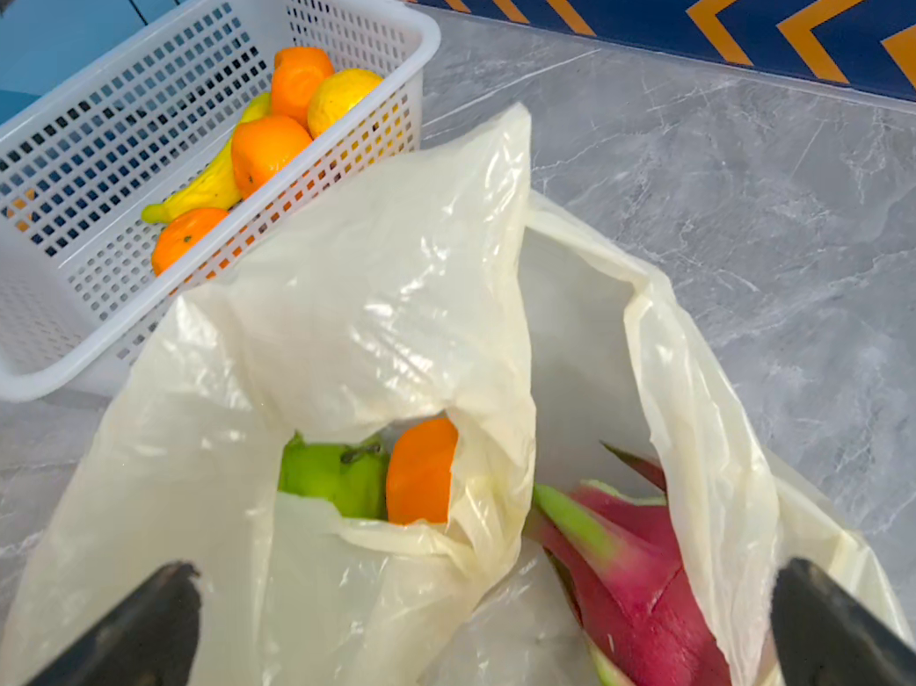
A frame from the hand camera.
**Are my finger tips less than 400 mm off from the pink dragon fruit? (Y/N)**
Y

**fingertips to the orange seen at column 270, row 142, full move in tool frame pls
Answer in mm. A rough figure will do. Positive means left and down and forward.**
[+156, +38, +371]

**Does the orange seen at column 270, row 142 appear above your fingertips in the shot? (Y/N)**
Y

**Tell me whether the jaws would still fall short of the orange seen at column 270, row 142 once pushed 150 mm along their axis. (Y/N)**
Y

